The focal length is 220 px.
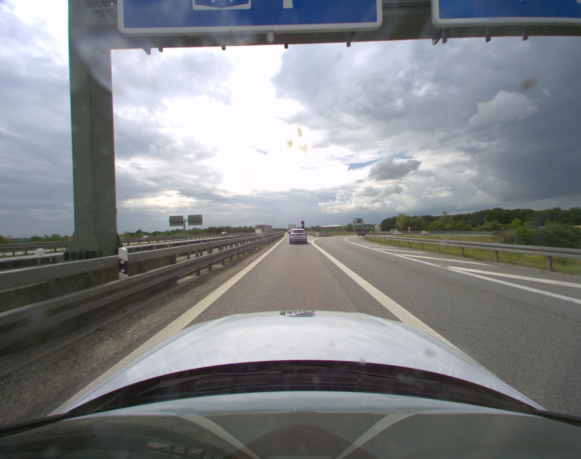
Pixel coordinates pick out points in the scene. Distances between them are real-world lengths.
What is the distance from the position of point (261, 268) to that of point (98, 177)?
5594 mm

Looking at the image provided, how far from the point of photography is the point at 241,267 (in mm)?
9186

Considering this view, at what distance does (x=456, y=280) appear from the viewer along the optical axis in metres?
6.15

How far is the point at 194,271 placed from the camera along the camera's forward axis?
23.5 feet

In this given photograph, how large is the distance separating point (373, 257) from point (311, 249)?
5.71 m

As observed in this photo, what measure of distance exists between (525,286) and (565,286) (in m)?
0.95

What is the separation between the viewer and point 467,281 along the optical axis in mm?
6048

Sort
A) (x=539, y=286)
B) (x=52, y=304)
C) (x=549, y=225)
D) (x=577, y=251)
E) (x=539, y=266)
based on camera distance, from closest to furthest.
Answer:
1. (x=52, y=304)
2. (x=539, y=286)
3. (x=577, y=251)
4. (x=539, y=266)
5. (x=549, y=225)

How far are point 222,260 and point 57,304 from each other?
707 cm

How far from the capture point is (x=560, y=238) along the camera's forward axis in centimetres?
6966

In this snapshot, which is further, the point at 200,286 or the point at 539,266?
the point at 539,266

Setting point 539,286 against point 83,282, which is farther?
point 539,286

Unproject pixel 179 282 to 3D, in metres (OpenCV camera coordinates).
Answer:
(-3.44, 1.58, 6.48)

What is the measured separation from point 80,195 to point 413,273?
8.91 m

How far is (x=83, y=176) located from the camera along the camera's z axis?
173 inches

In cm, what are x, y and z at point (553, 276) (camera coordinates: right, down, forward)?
(767, 140, 645)

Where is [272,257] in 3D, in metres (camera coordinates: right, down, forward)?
(-1.25, 1.60, 12.01)

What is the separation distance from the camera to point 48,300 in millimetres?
2994

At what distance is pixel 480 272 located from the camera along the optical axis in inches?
281

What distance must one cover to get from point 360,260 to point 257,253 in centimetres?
715

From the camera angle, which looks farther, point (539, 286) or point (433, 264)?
point (433, 264)

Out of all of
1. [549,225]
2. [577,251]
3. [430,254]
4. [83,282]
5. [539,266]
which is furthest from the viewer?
[549,225]

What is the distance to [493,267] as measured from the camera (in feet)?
26.1
